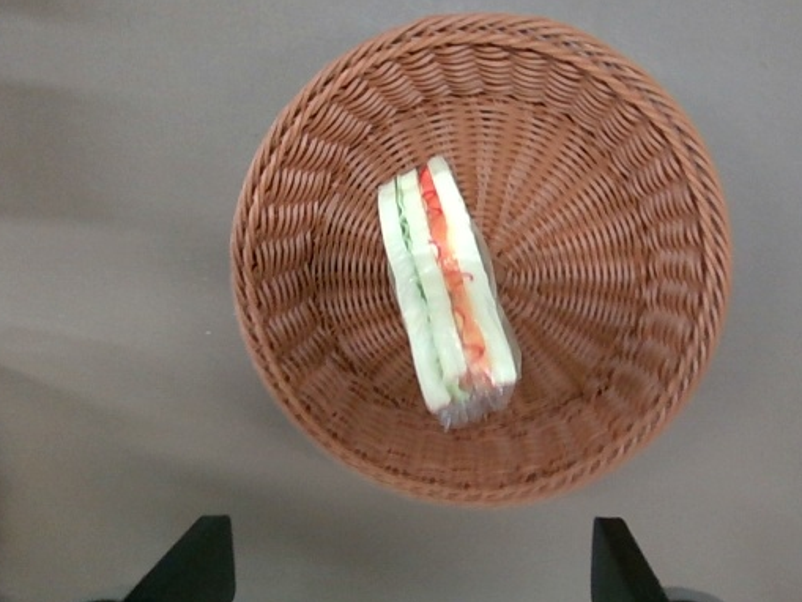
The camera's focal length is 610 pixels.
Question: Scanning sideways across the image, starting from which edge, left or right, would the round reddish-brown wicker basket at (x=616, y=196) turn up sooner?
Answer: right

Question: Suppose the image were accidentally flipped left-to-right. On which side of centre would the round reddish-brown wicker basket at (x=616, y=196) then be, right or left?
Answer: left

